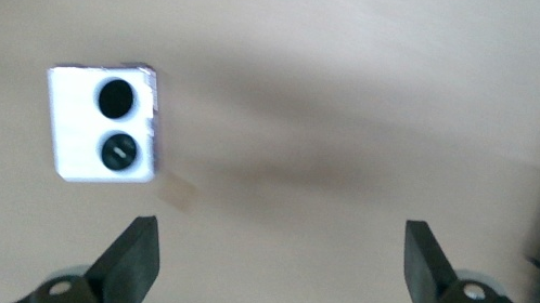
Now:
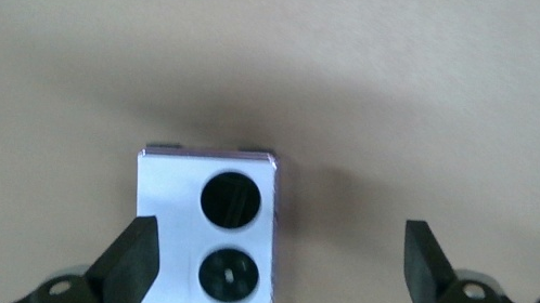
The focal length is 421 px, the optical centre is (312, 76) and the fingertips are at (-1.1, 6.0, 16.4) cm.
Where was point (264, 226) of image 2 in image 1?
[142, 117]
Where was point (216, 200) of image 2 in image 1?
[107, 99]
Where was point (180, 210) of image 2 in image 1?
[82, 106]
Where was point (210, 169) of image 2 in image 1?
[100, 77]
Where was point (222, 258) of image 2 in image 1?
[114, 140]
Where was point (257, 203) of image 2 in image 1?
[136, 101]
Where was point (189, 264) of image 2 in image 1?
[90, 145]
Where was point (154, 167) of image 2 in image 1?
[60, 77]
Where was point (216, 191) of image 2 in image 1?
[106, 93]
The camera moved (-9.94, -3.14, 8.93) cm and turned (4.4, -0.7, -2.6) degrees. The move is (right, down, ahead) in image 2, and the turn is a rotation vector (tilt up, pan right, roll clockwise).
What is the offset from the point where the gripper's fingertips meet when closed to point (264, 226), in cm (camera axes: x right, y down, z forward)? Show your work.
Match in image 1: (142, 117)
Lens distortion: small
Corrected for the turn = (142, 117) rotated by (-4.4, 0.7, 2.6) degrees = (144, 142)
Disparity in x = 144 − 264 = -120 px
Pixels from centre = 144 − 312 = -168 px
Depth = (focal length × move right − pixels from centre × move ahead) / disparity = (421 × (-9.94) − (-168) × 8.93) / (-120) = (-4184.74 − (-1500.24)) / (-120) = -2684.5 / (-120) = 22.4 cm
Right of the camera = (x − centre x) × depth / focal length = (264 − 312) × 22.4 / 421 = -2.6 cm
Down from the camera = (y − centre y) × depth / focal length = (226 − 76) × 22.4 / 421 = 8.0 cm
Offset = (right, down, depth) − fingertips = (-2.6, 8.0, 22.4) − (-1.1, 6.0, 16.4) = (-1.5, 2.0, 6.0) cm
If I closed now, would that point be between the fingertips? no
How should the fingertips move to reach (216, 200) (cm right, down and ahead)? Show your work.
Match in image 1: (107, 99)
Lens distortion: small
Corrected for the turn = (107, 99) rotated by (-4.4, 0.7, 2.6) degrees = (110, 122)
Disparity in x = 110 − 216 = -106 px
Pixels from centre = 110 − 312 = -202 px
Depth = (focal length × move right − pixels from centre × move ahead) / disparity = (421 × (-9.94) − (-202) × 8.93) / (-106) = (-4184.74 − (-1803.86)) / (-106) = -2380.88 / (-106) = 22.5 cm
Right of the camera = (x − centre x) × depth / focal length = (216 − 312) × 22.5 / 421 = -5.1 cm
Down from the camera = (y − centre y) × depth / focal length = (200 − 76) × 22.5 / 421 = 6.6 cm
Offset = (right, down, depth) − fingertips = (-5.1, 6.6, 22.5) − (-1.1, 6.0, 16.4) = (-4.0, 0.6, 6.1) cm
If I closed now, would that point be between the fingertips? no
